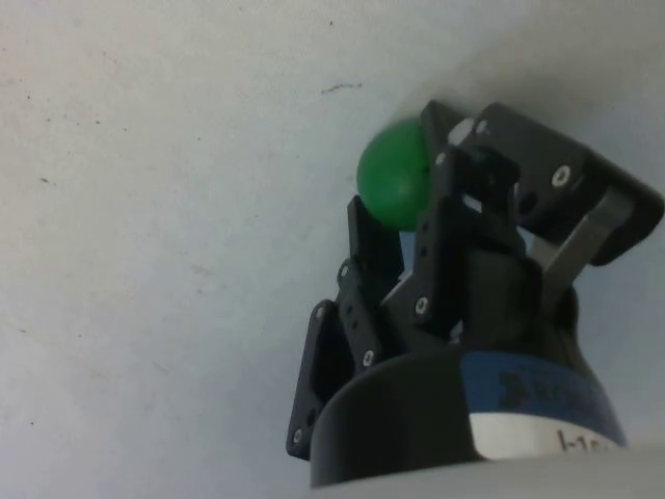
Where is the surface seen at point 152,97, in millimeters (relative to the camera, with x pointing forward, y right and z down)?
(261, -75, -67)

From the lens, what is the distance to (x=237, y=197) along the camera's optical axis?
0.295 metres

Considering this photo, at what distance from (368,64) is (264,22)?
4.2 centimetres

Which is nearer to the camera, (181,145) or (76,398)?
(181,145)

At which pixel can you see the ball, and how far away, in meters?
(389, 177), 0.237 meters

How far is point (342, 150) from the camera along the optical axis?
0.271 meters

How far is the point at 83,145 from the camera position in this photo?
0.923ft

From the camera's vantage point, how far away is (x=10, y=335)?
0.387m

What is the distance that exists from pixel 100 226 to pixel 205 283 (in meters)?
0.060

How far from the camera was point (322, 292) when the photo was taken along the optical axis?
336 millimetres

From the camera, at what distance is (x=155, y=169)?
28.8cm

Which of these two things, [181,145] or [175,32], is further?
[181,145]

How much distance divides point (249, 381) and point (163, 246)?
0.120m

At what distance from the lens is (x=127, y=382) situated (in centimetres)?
41.4

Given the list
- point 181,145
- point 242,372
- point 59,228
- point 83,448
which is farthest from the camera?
point 83,448

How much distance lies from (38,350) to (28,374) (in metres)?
0.032

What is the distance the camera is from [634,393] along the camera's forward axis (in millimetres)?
378

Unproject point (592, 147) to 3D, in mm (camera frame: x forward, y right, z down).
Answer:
(260, 106, -46)
